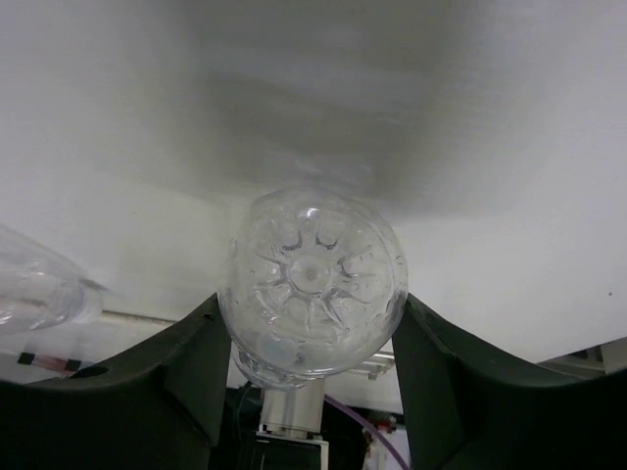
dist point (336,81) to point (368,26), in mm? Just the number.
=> 18
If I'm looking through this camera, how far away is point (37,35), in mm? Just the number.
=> 103
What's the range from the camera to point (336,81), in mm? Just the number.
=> 104
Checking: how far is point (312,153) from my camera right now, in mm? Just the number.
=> 133
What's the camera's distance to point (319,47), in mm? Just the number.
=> 96
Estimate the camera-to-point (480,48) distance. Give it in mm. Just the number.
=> 90
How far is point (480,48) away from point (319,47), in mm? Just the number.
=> 38
